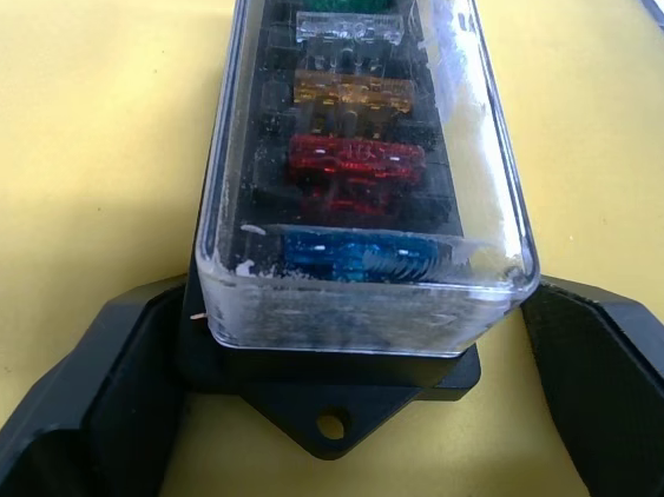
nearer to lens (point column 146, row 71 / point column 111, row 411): point column 111, row 411
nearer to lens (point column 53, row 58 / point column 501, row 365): point column 501, row 365
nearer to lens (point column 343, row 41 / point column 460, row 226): point column 460, row 226
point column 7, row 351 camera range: 0.085 m
